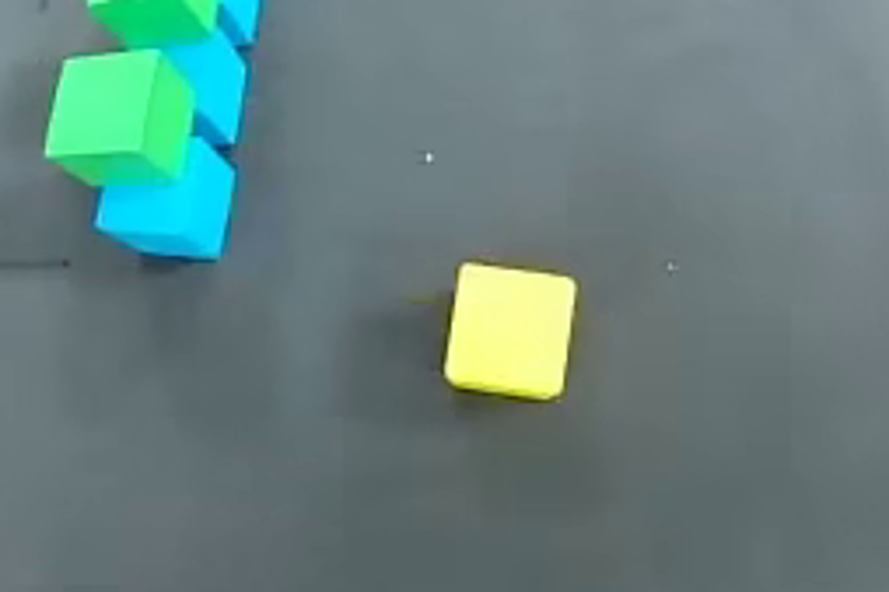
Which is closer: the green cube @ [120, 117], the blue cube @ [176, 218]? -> That would be the green cube.
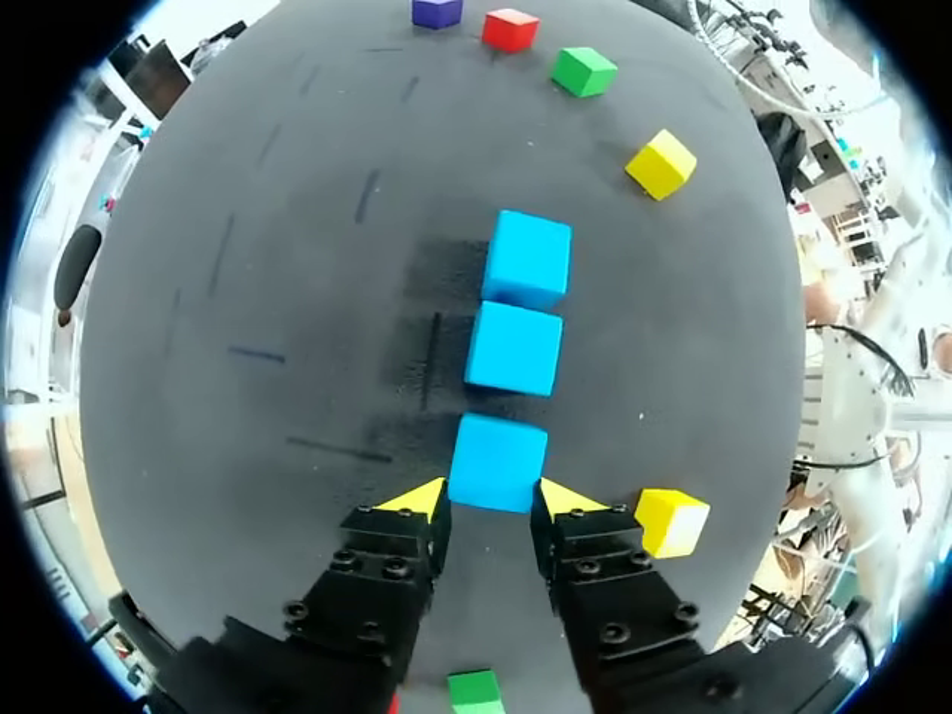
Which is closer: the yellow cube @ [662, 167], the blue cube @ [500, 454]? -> That would be the blue cube.
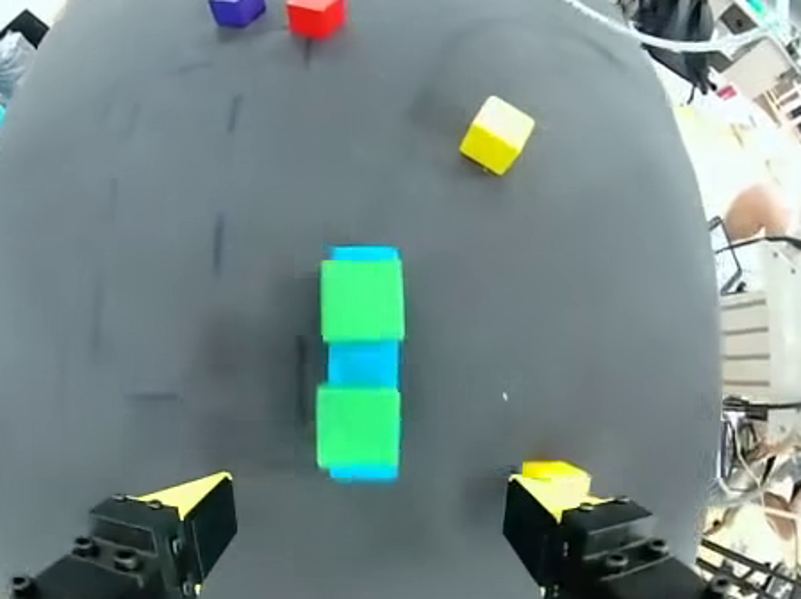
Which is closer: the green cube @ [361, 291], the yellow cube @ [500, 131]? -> That would be the green cube.
